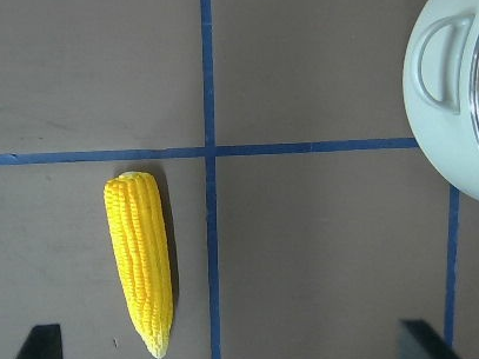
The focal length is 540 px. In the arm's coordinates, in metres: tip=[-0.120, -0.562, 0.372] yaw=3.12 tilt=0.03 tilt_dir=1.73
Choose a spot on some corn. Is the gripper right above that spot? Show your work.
Corn: pixel (133, 199)
Where the gripper would land: (193, 149)
Gap right in the picture ~ -0.055 m
Gap up in the picture ~ -0.038 m
Picture right, in the arm's axes = (cos(yaw), sin(yaw)) = (cos(3.12), sin(3.12)) = (-1.000, 0.022)
Picture up, in the arm's axes = (-sin(yaw), cos(yaw)) = (-0.022, -1.000)
Move = gap right * picture right + gap up * picture up = -0.055 * (-1.000, 0.022) + (-0.038) * (-0.022, -1.000) = (0.056, 0.037) m
New position = tip + move = (-0.120, -0.562) + (0.056, 0.037) = (-0.064, -0.525) m
Length of the move = sqrt(0.056**2 + 0.037**2) = 0.067 m
Lined up (within 0.02 m)? 0.067 >= 0.02, so no
